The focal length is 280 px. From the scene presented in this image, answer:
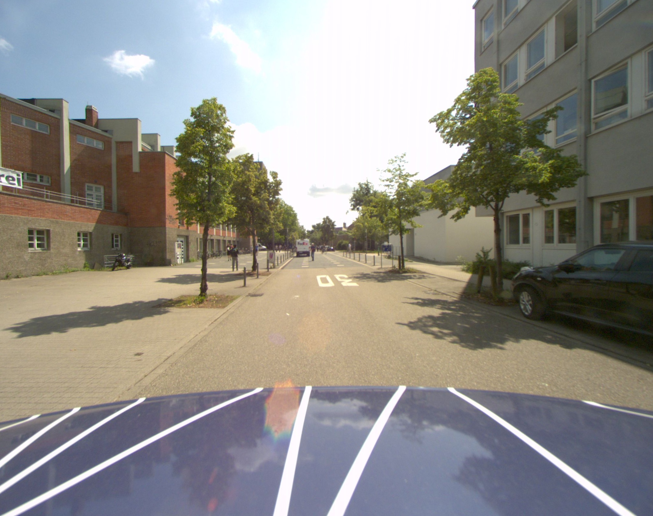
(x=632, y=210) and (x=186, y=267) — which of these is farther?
(x=186, y=267)

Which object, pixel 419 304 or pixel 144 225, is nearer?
pixel 419 304

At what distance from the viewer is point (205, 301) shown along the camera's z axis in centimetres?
781

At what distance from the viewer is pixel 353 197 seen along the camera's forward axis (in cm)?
7057

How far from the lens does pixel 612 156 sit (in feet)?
32.2

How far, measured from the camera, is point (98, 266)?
17503mm

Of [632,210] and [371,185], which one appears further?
[371,185]

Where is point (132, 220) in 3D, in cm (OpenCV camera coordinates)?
(-1528, -291, 2072)

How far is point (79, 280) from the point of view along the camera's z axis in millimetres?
12746

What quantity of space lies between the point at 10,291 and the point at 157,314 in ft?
26.8

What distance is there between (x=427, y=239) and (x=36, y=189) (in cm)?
2869

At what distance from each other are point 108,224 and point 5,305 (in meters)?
13.0

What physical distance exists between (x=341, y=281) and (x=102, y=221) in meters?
17.1

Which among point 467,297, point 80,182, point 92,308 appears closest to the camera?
point 92,308

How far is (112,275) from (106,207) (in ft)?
27.6

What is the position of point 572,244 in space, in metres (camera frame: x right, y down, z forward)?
(9.91, -0.56, 11.89)

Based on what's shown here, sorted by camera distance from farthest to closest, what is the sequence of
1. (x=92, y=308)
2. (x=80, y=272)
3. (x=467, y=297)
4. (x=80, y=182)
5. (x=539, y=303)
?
(x=80, y=182) → (x=80, y=272) → (x=467, y=297) → (x=92, y=308) → (x=539, y=303)

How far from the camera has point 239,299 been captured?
8.88m

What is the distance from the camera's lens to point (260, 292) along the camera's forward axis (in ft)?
34.2

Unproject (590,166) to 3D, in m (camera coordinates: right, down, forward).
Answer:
(9.51, -3.31, 10.57)

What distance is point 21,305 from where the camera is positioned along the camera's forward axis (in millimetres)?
7527

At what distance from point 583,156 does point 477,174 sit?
648 centimetres

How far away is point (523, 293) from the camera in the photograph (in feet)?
20.5
